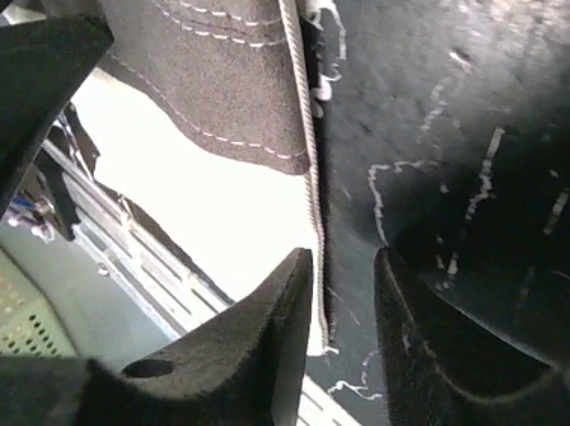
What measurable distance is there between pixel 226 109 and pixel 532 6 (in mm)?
84

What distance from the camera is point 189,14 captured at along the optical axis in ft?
0.434

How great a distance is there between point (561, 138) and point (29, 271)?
0.697 m

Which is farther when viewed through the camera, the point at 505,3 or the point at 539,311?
the point at 539,311

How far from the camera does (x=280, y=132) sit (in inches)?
5.63

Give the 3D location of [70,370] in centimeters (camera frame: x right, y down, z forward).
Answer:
(-1.2, 0.9, 3.5)

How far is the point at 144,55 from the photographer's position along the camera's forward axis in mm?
160

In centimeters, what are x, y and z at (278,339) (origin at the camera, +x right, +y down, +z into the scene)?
(-0.1, 1.8, 8.8)

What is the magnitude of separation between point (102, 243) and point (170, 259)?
0.102 meters

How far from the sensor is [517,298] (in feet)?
0.395

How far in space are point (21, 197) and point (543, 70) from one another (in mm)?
408

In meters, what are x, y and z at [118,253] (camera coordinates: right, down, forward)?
(-0.094, 0.023, 0.356)

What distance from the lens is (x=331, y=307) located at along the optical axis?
0.621ft

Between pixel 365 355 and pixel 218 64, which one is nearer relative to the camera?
pixel 218 64

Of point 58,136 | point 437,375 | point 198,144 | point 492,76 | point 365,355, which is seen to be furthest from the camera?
point 58,136

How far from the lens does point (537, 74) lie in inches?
3.45

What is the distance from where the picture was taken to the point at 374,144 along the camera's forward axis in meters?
0.128

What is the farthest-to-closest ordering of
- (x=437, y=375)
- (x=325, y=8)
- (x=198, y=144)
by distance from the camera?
1. (x=198, y=144)
2. (x=325, y=8)
3. (x=437, y=375)

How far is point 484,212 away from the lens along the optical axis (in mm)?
114

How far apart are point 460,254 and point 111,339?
0.473m

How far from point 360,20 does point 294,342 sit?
2.39 inches

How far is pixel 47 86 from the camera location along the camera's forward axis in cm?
16.5

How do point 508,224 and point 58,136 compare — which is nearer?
point 508,224
